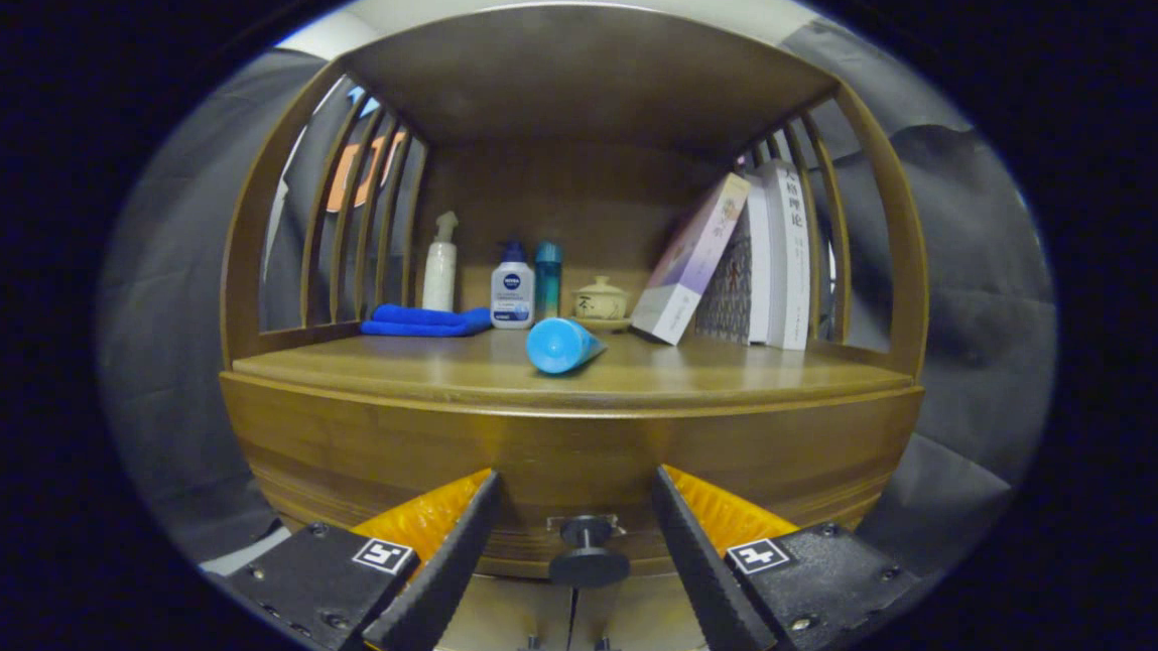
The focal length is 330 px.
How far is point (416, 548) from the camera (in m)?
0.072
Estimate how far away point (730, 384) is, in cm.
15.9
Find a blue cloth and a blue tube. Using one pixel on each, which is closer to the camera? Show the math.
Blue cloth: at (394, 319), depth ≈ 32.9 cm
Blue tube: at (564, 345), depth ≈ 16.9 cm
Comparison: 16.9 < 32.9
Closer: blue tube
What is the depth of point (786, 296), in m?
0.300
